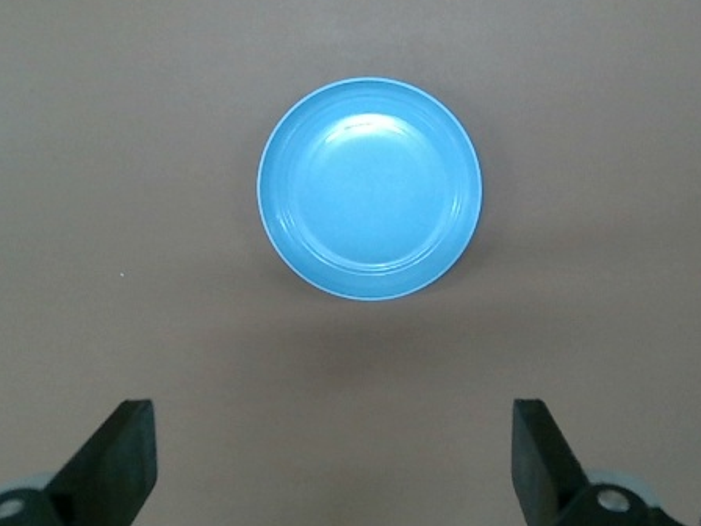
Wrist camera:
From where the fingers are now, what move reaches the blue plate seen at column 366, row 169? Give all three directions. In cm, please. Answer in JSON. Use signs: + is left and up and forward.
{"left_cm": -0.3, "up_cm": 4.0, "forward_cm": 39.6}
